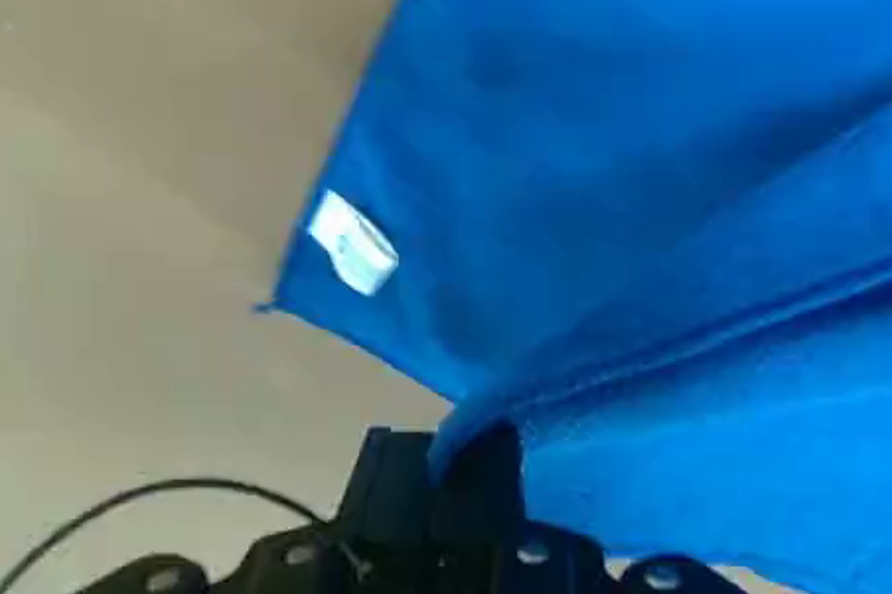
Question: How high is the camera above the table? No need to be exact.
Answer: 24 cm

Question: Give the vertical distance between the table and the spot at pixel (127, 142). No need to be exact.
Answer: 0 cm

